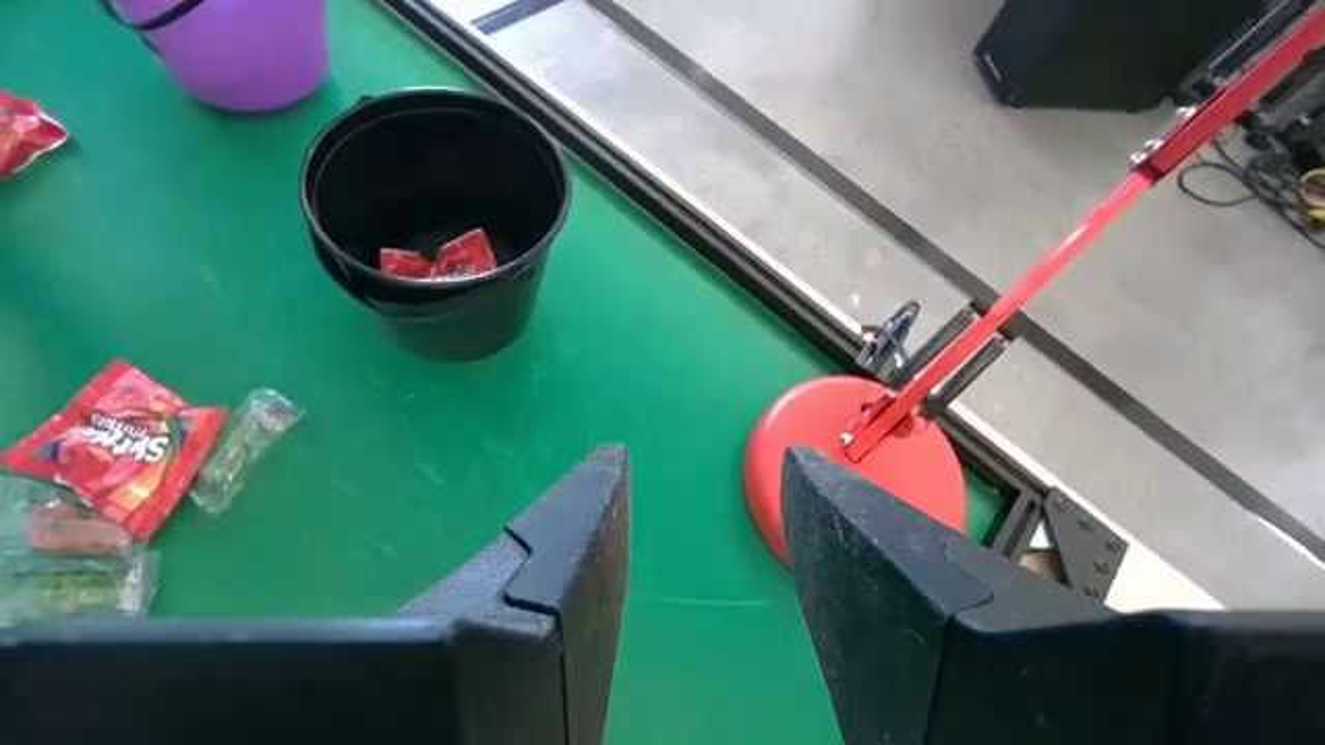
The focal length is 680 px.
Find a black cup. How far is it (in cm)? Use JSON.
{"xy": [435, 164], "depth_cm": 44.7}
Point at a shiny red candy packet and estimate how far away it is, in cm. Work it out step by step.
Location: (121, 445)
Opposite edges: (81, 497), (146, 377)
Size in pixels = sqrt((146 - 81)^2 + (497 - 377)^2) = 136 px
Real size: about 7.7 cm
Depth = focal length * real size / size in pixels = 680 * 7.7 / 136 = 38.5 cm
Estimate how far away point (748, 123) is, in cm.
188.3
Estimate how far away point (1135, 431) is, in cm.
161.1
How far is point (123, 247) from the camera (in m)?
0.448
